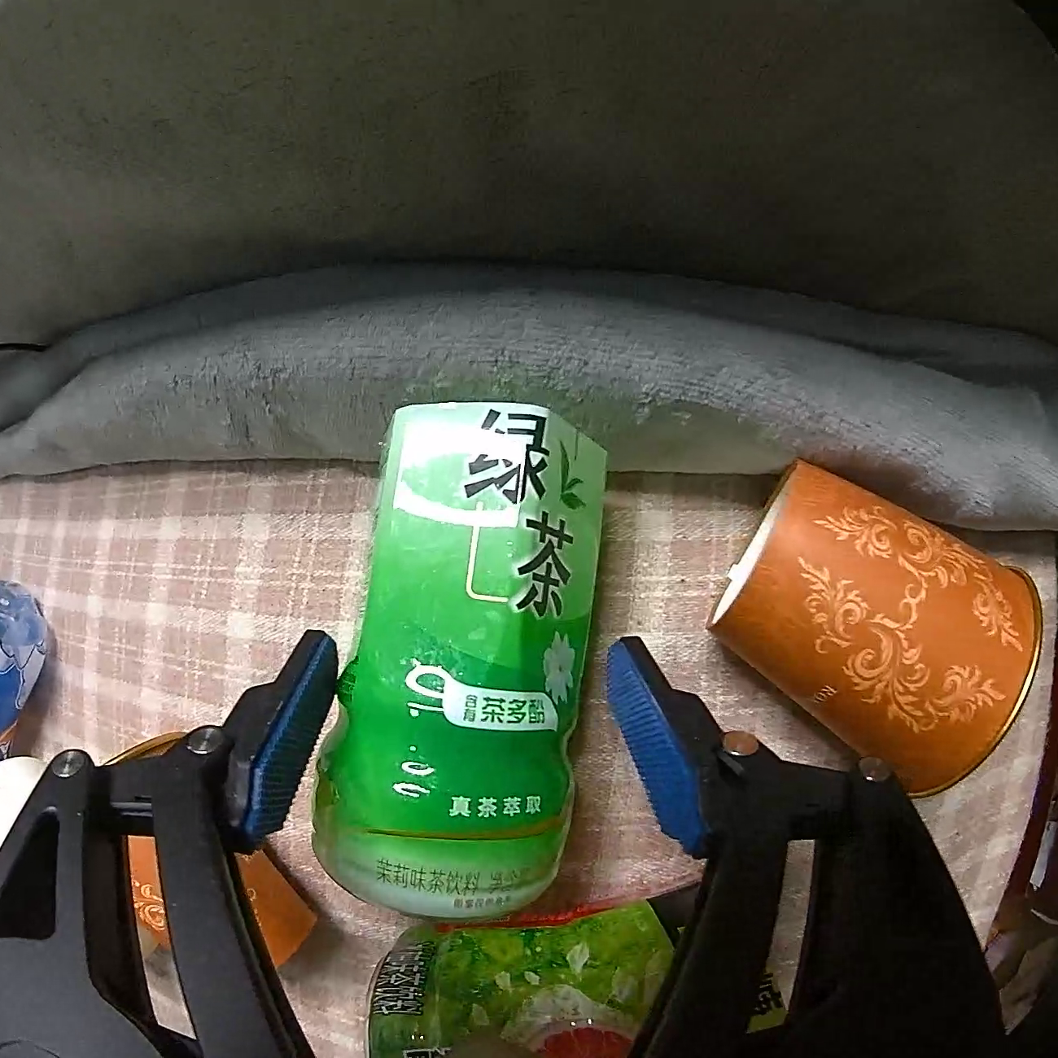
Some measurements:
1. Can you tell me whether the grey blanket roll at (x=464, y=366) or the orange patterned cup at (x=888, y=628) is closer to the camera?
the orange patterned cup
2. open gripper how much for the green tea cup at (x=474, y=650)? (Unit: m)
around 0.053 m
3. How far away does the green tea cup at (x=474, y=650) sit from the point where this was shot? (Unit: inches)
around 3.9 in
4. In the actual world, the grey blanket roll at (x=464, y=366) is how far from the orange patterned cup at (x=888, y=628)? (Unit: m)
around 0.122 m
